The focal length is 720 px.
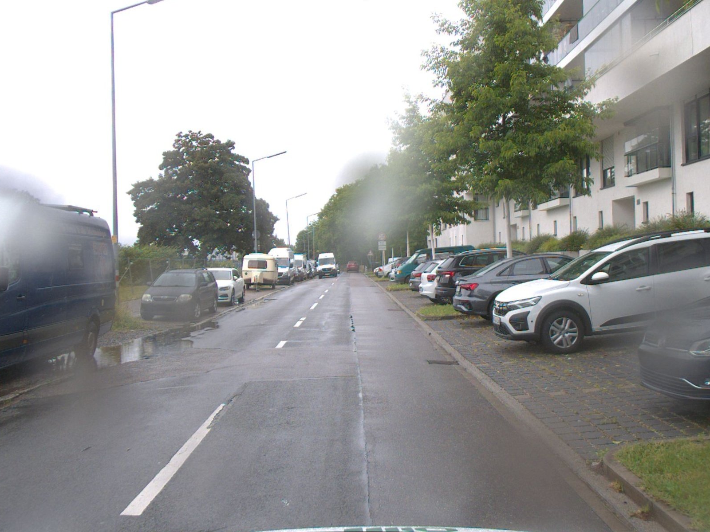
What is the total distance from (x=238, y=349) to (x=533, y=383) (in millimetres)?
6709

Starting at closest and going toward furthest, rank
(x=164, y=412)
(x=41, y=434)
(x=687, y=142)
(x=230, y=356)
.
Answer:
(x=41, y=434) → (x=164, y=412) → (x=230, y=356) → (x=687, y=142)

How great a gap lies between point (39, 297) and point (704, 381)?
30.3 feet

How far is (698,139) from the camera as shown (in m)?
25.6

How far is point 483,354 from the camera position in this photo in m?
12.1

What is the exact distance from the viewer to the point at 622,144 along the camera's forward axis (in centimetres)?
3242

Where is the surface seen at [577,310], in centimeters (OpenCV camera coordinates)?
(337, 64, 1082)

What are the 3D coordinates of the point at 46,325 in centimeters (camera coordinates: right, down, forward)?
(-476, 87, 1111)

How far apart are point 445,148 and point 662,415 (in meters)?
11.7

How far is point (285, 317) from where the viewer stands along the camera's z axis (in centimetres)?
2256

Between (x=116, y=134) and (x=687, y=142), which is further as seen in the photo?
(x=687, y=142)

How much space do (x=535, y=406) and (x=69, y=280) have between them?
8258 millimetres

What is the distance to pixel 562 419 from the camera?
7.05 meters

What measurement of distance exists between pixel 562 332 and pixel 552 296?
0.54 meters

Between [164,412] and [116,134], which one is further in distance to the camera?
[116,134]

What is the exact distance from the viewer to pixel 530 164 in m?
20.3

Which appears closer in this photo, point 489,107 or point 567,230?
point 489,107

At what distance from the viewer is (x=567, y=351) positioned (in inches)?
426

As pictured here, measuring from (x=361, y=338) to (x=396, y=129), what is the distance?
23.2m

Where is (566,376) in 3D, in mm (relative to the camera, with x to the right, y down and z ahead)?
(2703, 1350, 9142)

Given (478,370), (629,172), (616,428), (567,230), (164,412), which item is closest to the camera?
(616,428)

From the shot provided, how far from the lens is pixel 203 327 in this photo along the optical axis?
69.0 feet

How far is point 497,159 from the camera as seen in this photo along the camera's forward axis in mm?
17466
